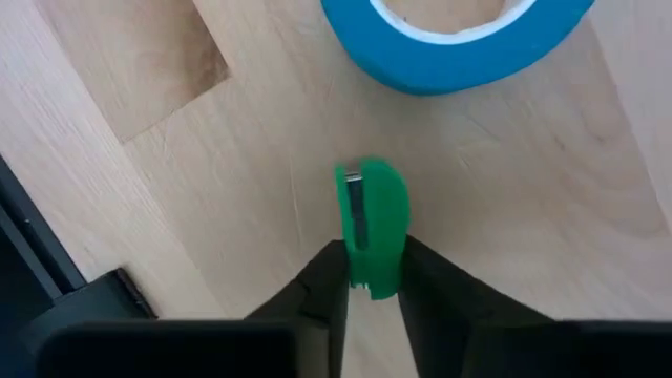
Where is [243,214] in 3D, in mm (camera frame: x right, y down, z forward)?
(-31, 8, 112)

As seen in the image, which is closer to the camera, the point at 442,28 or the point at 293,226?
the point at 442,28

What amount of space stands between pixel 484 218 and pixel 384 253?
1.29 inches

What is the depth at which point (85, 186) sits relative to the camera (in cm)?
11.8

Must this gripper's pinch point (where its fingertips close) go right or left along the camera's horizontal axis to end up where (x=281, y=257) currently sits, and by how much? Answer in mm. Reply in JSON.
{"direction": "left", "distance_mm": 29}

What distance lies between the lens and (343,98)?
9.8cm

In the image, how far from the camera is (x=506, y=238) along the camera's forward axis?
0.333 ft

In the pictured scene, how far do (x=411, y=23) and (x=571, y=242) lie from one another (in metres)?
0.078

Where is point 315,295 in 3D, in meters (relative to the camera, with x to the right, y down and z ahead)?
(-0.004, 0.020, 0.066)

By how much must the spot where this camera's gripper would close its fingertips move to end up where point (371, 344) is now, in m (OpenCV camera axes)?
(0.001, 0.035, 0.008)

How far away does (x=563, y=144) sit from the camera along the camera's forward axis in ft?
0.304

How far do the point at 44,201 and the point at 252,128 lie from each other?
0.280ft

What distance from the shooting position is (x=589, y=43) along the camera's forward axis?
8.6 cm

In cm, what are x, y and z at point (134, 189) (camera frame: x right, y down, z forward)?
(-6.9, 0.0, 11.5)

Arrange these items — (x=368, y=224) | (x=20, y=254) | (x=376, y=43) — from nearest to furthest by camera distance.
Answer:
(x=376, y=43) → (x=368, y=224) → (x=20, y=254)

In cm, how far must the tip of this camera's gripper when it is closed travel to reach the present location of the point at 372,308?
2.1

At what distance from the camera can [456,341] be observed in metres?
0.062

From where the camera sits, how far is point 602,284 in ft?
0.330

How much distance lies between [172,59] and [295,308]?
0.279 ft

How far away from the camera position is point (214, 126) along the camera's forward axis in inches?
4.16

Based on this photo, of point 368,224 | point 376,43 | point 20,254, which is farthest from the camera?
point 20,254

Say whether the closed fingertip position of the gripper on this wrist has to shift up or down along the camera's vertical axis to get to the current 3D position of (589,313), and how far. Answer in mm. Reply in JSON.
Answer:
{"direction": "down", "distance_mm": 19}

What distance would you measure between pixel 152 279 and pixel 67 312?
0.034 m

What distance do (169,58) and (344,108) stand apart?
0.183 ft

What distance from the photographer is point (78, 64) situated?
107 mm

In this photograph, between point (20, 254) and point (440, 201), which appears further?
point (20, 254)

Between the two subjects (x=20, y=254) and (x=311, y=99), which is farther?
(x=20, y=254)
